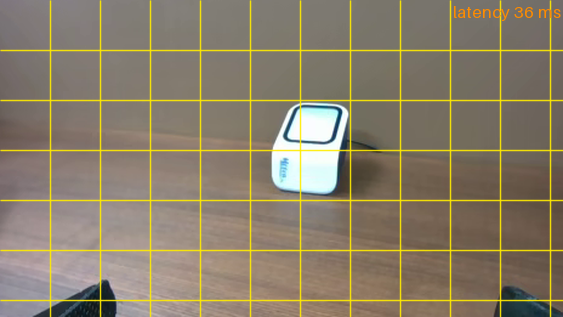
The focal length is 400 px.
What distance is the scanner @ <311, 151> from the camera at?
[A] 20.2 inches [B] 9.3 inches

[A]

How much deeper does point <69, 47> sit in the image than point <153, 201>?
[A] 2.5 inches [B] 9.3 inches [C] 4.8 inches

[B]

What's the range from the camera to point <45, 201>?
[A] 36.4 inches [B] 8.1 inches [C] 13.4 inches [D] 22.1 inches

[D]

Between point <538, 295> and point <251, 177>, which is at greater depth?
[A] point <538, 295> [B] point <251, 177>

[B]

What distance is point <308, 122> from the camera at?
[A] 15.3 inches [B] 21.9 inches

[B]

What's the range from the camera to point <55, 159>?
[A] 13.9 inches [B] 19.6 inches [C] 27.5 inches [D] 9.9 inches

[C]

